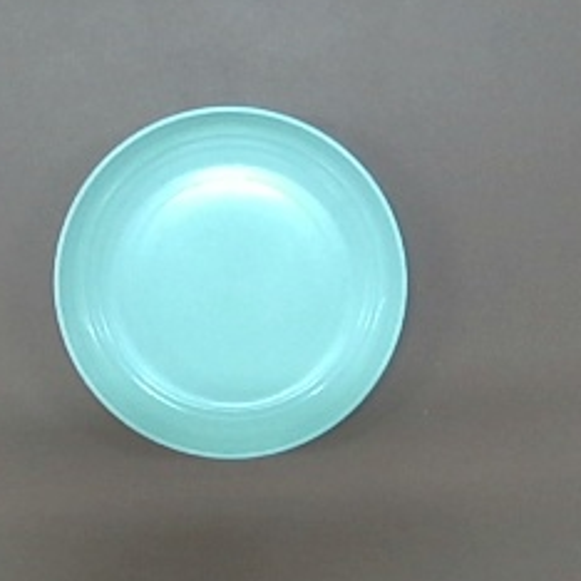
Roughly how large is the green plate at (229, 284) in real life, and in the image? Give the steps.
Real span ≈ 19.7 cm
Opposite edges: (53, 283), (405, 283)
Span in the image = 405 - 53 = 352 px
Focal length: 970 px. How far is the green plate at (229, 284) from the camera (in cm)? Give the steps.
Depth = focal length · real span / span in the image = 970 · 19.7 / 352 = 54.3 cm
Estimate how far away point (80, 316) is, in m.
0.544
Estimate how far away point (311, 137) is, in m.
0.527
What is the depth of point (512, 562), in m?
0.587
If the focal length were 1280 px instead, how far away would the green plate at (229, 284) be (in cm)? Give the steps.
Depth = focal length · real span / span in the image = 1280 · 19.7 / 352 = 71.6 cm
